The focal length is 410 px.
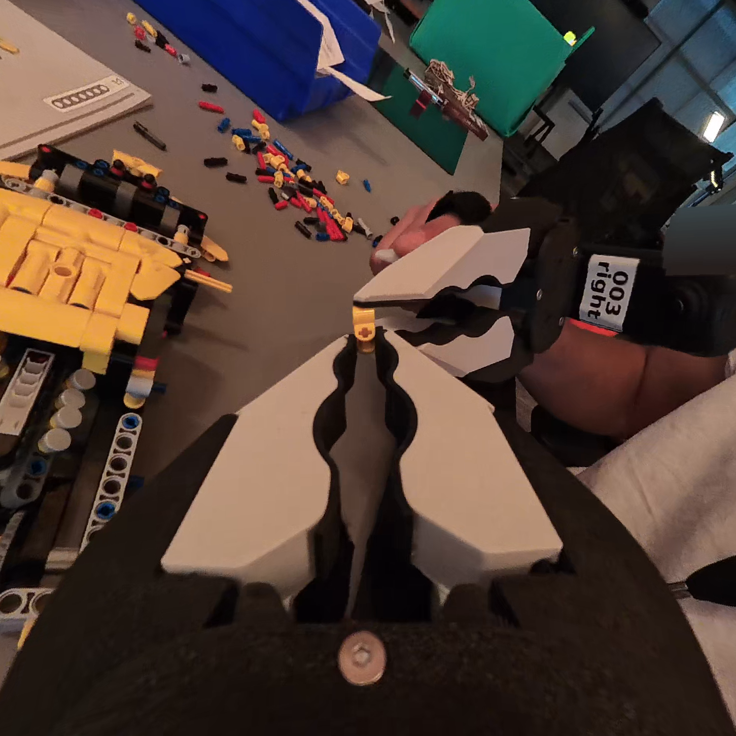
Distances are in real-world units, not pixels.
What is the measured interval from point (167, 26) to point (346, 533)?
1.697 feet

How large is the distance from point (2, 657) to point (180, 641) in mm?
133

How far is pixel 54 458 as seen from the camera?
15.0 centimetres

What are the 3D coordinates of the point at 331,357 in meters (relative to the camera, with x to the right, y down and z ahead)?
(-0.010, -0.003, 0.116)

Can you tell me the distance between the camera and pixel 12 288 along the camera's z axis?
0.426ft

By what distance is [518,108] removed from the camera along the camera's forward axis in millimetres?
1199

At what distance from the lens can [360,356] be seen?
1.009 ft

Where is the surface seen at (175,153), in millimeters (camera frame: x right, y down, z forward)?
(-147, -164, 319)

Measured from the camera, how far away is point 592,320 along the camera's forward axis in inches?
9.28

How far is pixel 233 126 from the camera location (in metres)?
0.391

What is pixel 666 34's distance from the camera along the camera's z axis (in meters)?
4.935

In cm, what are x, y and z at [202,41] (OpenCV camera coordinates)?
(-16.6, -32.9, 42.0)

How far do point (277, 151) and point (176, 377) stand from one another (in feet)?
0.920

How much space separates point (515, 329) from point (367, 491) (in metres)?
0.125

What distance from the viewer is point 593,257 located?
23.1 centimetres

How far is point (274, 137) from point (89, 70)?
161 millimetres

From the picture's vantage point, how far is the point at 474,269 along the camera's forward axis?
173 millimetres

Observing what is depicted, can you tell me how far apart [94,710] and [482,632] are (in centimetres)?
4.6
